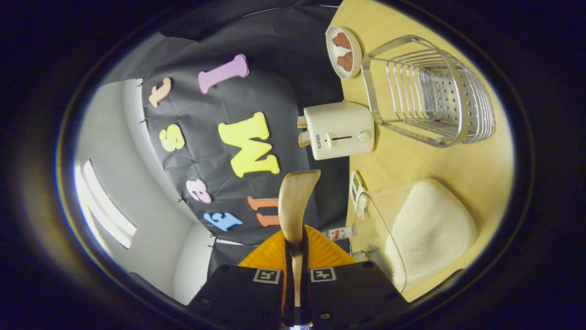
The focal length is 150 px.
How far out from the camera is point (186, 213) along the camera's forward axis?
2020mm

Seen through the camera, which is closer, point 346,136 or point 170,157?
point 346,136

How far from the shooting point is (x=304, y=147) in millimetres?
713

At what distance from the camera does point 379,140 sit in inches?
12.70

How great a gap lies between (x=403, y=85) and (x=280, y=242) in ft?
0.978

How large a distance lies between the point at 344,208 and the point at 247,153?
69.4cm

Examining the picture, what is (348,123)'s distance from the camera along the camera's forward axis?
1.016 feet

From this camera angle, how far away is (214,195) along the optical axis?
944 mm

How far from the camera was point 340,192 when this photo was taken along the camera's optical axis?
0.809 m

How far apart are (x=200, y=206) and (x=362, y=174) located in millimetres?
1273

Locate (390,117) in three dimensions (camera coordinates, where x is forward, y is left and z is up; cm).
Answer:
(24.0, -19.9, 11.9)

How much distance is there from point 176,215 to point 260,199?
6.941 feet

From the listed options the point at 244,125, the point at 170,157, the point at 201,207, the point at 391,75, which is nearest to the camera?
the point at 391,75

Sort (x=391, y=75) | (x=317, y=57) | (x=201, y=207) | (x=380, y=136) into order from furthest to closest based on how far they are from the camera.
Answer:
(x=201, y=207) → (x=317, y=57) → (x=380, y=136) → (x=391, y=75)

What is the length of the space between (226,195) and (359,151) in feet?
2.958

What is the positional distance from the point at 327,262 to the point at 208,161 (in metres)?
0.964

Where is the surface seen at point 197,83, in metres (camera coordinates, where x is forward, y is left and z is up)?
(0.558, 0.548, 0.544)

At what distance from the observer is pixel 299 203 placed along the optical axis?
10.7 centimetres

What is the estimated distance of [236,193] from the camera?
3.020 ft

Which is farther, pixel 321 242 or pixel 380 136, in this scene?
pixel 380 136

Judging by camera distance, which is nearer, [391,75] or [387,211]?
[391,75]

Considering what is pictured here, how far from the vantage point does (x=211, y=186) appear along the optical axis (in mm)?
919

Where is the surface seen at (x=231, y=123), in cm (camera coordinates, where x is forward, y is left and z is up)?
(69.8, 33.1, 26.9)
